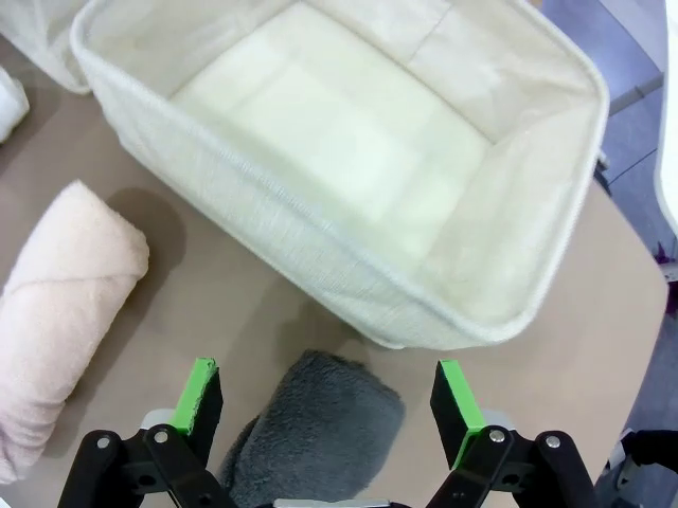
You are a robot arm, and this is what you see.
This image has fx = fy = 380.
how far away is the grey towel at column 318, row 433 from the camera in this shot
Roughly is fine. 19 centimetres
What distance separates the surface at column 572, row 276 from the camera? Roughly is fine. 32 centimetres
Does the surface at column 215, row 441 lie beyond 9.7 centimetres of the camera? Yes
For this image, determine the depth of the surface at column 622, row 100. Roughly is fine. 148 centimetres
